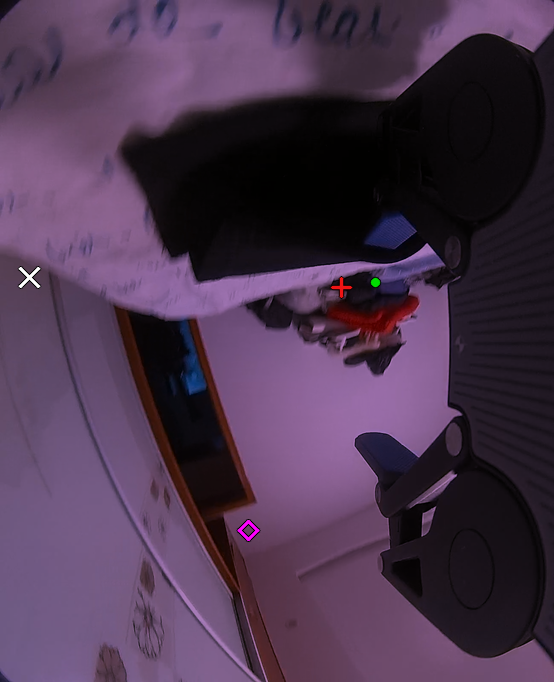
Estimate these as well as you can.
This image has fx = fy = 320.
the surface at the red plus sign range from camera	217 cm.
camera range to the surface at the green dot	203 cm.
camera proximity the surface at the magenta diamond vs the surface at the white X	The surface at the white X.
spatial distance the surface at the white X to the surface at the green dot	192 cm.
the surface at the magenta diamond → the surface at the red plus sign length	235 cm.
